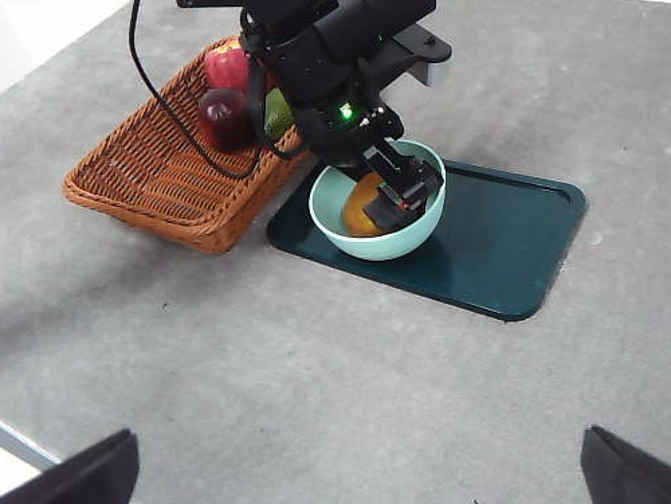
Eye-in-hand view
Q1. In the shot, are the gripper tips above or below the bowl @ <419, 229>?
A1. Below

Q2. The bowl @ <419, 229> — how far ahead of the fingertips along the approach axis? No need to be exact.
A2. About 15 inches

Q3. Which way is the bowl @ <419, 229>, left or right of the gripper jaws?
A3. Right

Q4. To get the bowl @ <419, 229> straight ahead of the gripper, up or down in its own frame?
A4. Down

